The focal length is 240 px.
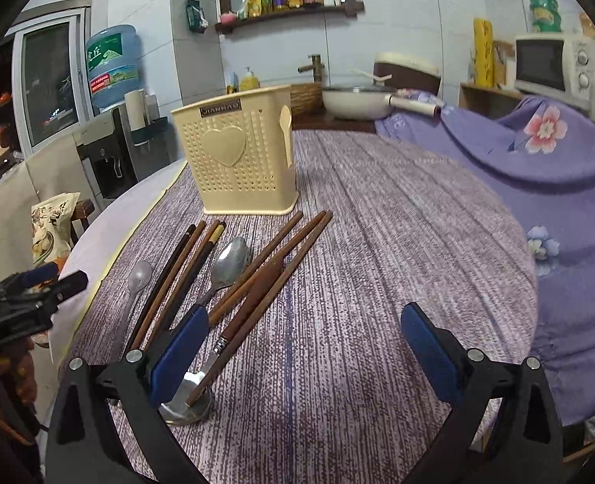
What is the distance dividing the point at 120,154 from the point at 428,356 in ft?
3.682

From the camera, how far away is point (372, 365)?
0.461ft

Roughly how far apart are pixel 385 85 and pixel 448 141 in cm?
34.1

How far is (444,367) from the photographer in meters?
0.066

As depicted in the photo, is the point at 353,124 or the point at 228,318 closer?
the point at 228,318

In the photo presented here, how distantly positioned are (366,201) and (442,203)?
11.0 cm

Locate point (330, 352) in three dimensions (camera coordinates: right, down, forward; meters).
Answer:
(0.023, 0.077, 0.156)

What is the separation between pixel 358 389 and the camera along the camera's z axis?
129mm

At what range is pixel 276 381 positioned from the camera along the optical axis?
5.48 inches

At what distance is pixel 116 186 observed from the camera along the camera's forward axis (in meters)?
0.885

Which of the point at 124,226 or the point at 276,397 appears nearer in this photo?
the point at 276,397

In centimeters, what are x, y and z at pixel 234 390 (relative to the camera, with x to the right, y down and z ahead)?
(-4.3, 10.1, 13.8)

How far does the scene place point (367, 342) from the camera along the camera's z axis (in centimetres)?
15.5

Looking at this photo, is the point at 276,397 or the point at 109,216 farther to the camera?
the point at 109,216

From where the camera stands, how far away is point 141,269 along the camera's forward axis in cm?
22.5

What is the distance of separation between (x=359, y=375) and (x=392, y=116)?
0.822 metres

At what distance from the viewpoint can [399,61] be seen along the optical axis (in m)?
0.703

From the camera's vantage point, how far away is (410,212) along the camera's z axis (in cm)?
27.8

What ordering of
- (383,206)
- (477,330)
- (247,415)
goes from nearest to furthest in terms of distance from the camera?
(247,415) < (477,330) < (383,206)

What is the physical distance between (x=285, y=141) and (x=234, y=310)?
0.193m

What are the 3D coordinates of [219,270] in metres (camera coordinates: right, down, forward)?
(-0.072, 0.027, 0.214)

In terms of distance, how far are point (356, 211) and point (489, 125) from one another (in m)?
0.656

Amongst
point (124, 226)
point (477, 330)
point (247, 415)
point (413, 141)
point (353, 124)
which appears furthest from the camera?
point (353, 124)
